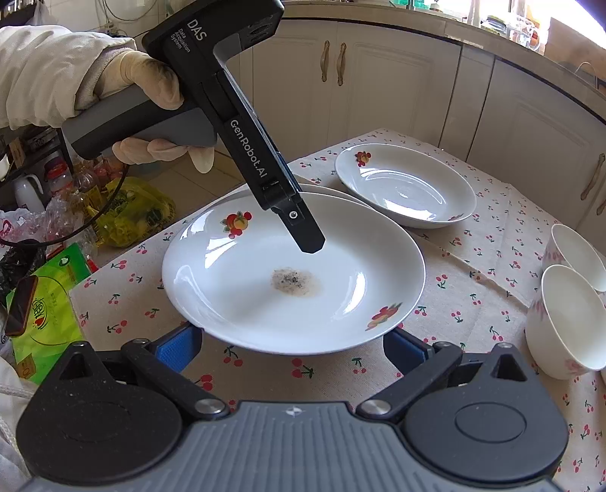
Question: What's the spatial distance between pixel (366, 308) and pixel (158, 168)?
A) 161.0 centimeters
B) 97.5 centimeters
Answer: A

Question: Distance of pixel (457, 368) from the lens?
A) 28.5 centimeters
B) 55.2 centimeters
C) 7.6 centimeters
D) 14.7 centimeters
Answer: C

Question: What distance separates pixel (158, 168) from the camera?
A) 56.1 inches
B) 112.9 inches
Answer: A

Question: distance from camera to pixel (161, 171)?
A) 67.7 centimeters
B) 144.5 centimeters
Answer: B

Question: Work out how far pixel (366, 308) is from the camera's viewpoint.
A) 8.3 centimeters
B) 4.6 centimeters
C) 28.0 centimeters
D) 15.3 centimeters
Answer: D

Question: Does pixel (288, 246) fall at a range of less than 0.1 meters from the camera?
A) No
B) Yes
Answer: A

